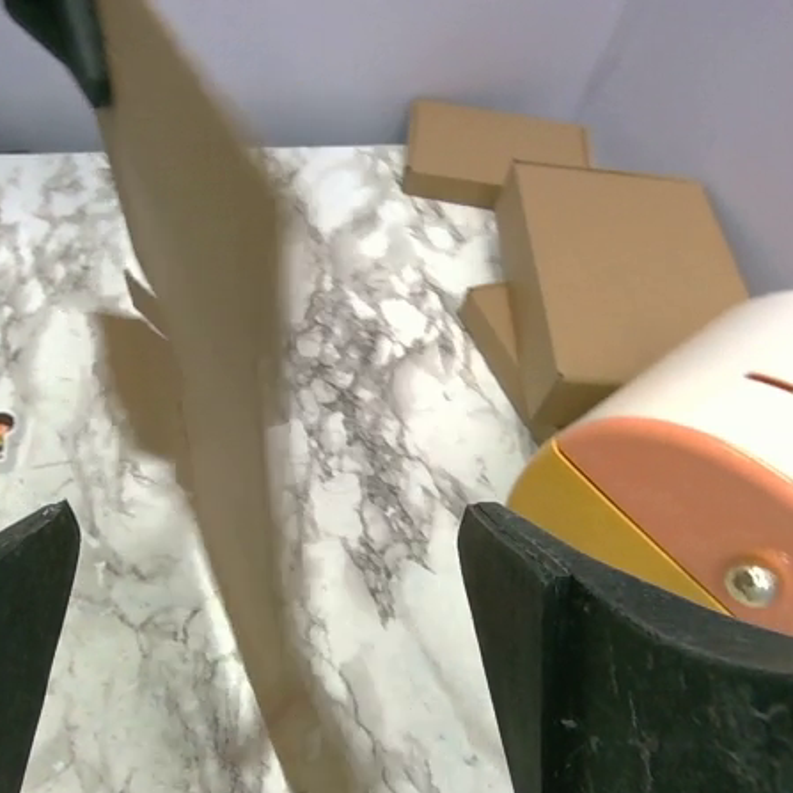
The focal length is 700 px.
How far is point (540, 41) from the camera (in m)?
0.774
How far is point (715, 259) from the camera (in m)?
0.598
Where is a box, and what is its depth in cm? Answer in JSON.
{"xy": [463, 149], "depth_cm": 76.0}
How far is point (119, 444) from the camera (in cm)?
56.6
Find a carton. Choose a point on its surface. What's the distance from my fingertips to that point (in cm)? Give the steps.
Where the fingertips would meet: pixel (267, 515), depth: about 14.9 cm
Carton: pixel (618, 261), depth: about 58.7 cm
Forward = object depth - fingertip depth = 58.7 - 14.9 = 43.8 cm
Right of the fingertips: about 27.6 cm
Down from the fingertips: about -16.0 cm
Total distance = sqrt(forward^2 + right^2 + down^2) = sqrt(43.8^2 + 27.6^2 + (-16.0)^2) = 54.2 cm
